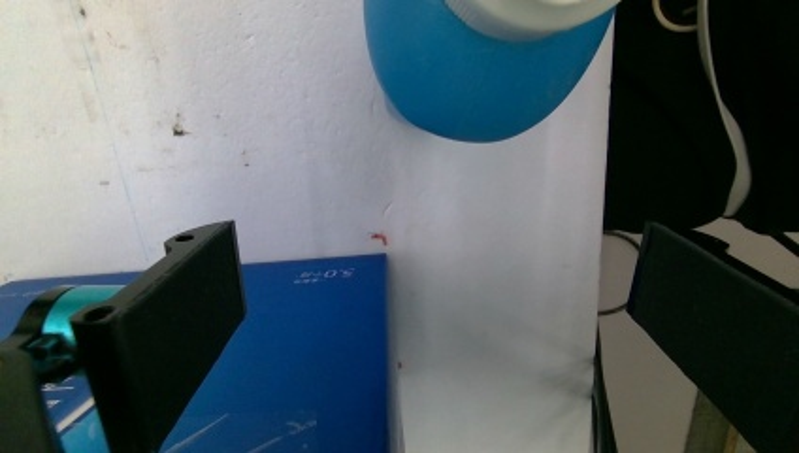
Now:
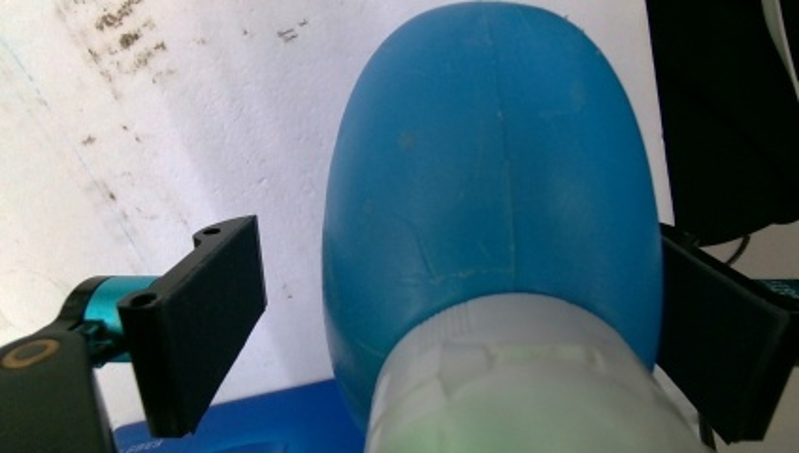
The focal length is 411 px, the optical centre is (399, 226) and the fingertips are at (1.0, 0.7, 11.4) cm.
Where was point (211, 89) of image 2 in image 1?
out of view
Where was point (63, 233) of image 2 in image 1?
[11, 38]
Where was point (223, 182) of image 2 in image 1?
[209, 27]
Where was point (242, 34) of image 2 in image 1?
out of view
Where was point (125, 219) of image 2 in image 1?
[90, 42]
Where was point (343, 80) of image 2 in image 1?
out of view
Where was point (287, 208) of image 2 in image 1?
[267, 71]
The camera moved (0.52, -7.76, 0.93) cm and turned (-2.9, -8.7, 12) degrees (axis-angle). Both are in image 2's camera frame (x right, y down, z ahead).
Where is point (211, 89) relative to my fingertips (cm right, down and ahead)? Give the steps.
In image 1: out of view, so can't triangulate
Estimated depth ≈ 21.5 cm
Right of the camera = (x - centre x) × depth / focal length = (211 - 399) × 21.5 / 411 = -9.8 cm
Down from the camera = (y - centre y) × depth / focal length = (89 - 226) × 21.5 / 411 = -7.2 cm
From the fingertips = (right, down, depth) - fingertips = (-9.8, -7.2, 21.5) - (1.0, 0.7, 11.4) = (-10.8, -7.9, 10.1) cm
Would the fingertips close on that exact spot? no
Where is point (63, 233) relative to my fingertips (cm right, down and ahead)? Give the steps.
In image 1: (11, 38)
Lens distortion: small
With the camera's turn undone = (11, 38) rotated by (2.9, 8.7, -12) degrees = (81, 108)
Shift in y = 108 - 233 = -125 px
Pixels from centre = 108 - 226 = -118 px
Depth = (focal length × move down - pixels from centre × move ahead) / shift = (411 × (-7.76) - (-118) × 0.93) / (-125) = (-3189.36 - (-109.74)) / (-125) = -3079.62 / (-125) = 24.6 cm
Right of the camera ≈ -20.4 cm
Down from the camera ≈ 0.4 cm
From the fingertips = (right, down, depth) - fingertips = (-20.4, 0.4, 24.6) - (1.0, 0.7, 11.4) = (-21.4, -0.3, 13.2) cm
Would the fingertips close on that exact spot? no
